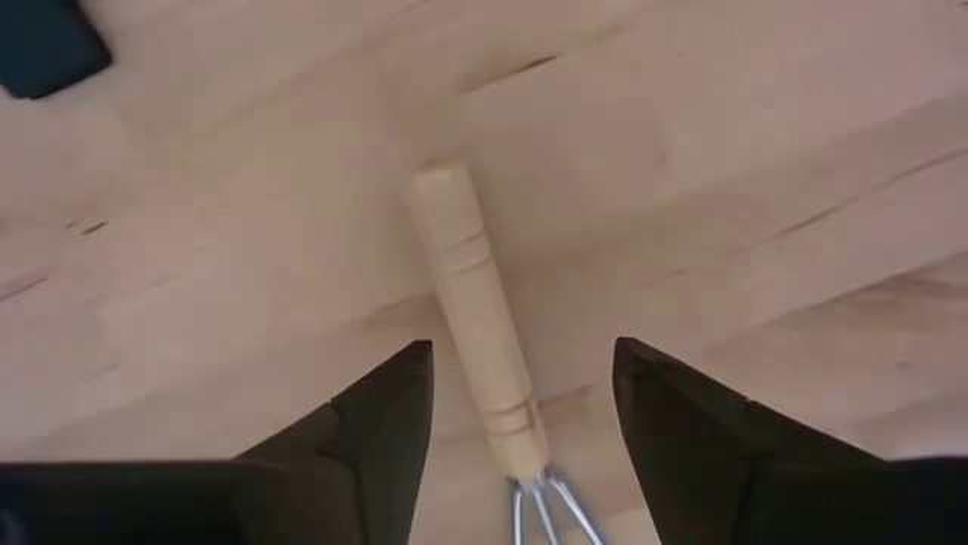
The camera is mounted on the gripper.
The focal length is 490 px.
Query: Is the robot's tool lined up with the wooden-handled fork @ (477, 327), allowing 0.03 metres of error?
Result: Yes.
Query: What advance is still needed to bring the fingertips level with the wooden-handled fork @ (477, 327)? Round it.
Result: The wooden-handled fork @ (477, 327): 2 centimetres.
